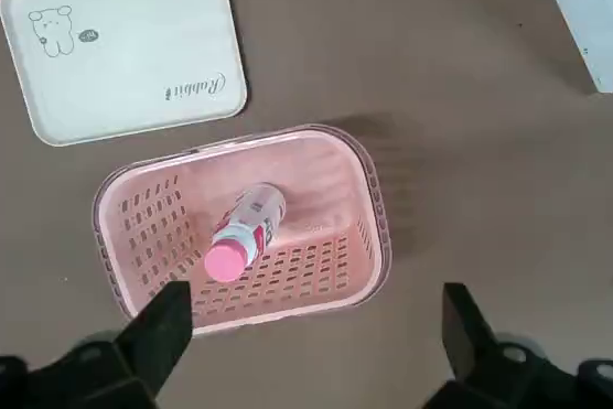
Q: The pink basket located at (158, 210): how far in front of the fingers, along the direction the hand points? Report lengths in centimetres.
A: around 37 cm
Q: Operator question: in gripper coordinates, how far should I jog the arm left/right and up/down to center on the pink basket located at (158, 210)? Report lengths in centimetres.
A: left 23 cm, down 7 cm
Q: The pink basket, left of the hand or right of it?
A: left
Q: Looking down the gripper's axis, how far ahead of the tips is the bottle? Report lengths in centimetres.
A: around 28 cm
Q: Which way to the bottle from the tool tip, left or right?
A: left
